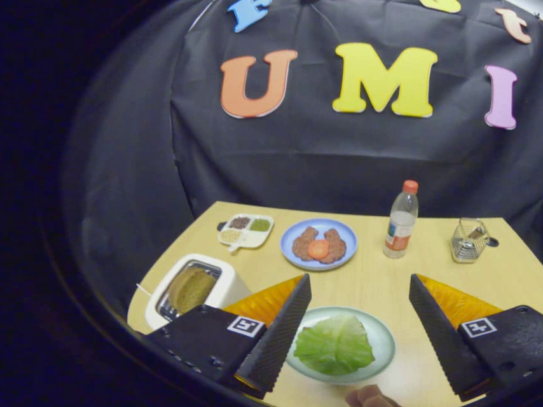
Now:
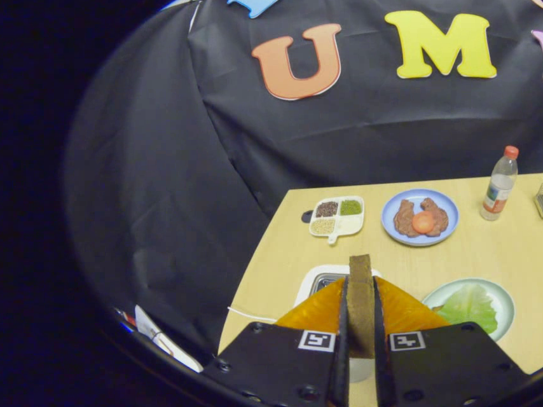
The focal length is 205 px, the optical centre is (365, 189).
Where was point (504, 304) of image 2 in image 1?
[384, 341]
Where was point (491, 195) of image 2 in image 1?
[390, 231]
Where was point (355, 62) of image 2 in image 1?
[299, 90]
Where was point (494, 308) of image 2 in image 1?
[370, 343]
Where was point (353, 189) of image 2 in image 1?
[270, 211]
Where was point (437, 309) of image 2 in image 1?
[306, 329]
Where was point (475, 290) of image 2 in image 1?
[350, 320]
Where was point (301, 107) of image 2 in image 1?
[243, 126]
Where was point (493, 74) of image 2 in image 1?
[428, 113]
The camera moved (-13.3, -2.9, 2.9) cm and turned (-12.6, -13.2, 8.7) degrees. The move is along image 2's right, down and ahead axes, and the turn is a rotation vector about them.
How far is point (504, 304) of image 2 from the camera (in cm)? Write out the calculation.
Match in image 1: (384, 341)
Lens distortion: too large to triangulate
Depth by eye: about 26.8 cm
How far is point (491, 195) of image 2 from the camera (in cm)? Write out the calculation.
Match in image 1: (390, 231)
Lens distortion: too large to triangulate
Depth by eye: about 43.9 cm
